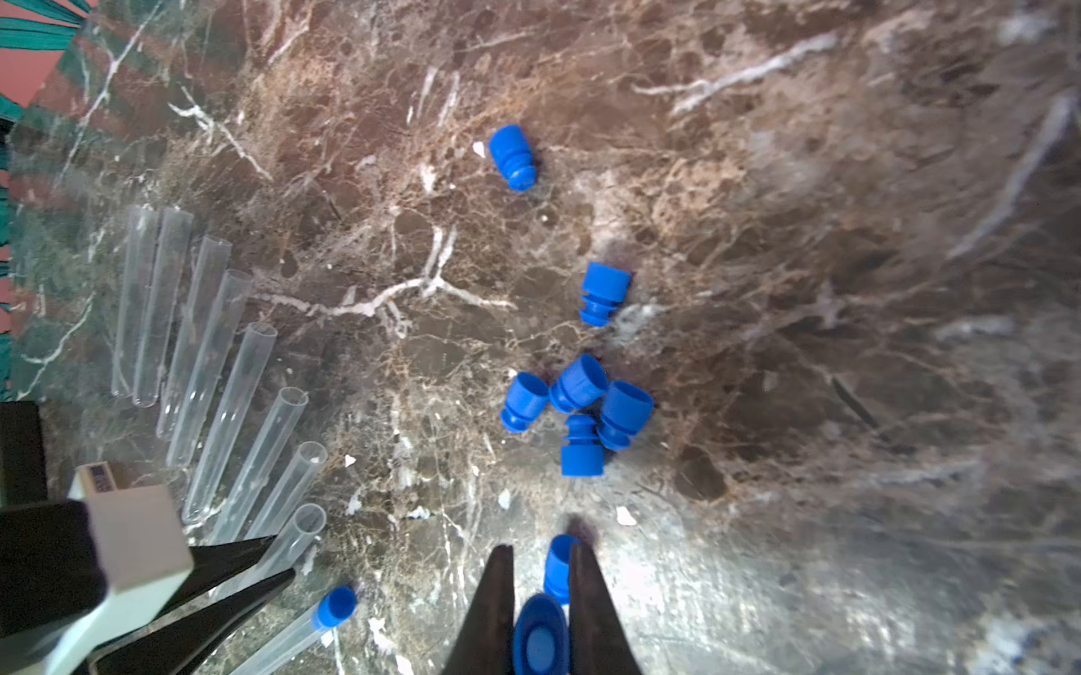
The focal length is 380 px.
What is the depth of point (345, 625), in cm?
20.3
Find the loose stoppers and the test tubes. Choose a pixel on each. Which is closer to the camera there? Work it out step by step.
Loose stoppers: at (578, 383), depth ≈ 13.3 cm
Test tubes: at (235, 408), depth ≈ 25.4 cm
Depths: 13.3 < 25.4
Closer: loose stoppers
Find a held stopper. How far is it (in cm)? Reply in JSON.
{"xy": [541, 639], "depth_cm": 7.1}
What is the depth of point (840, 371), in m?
0.113
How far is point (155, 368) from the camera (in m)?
0.304
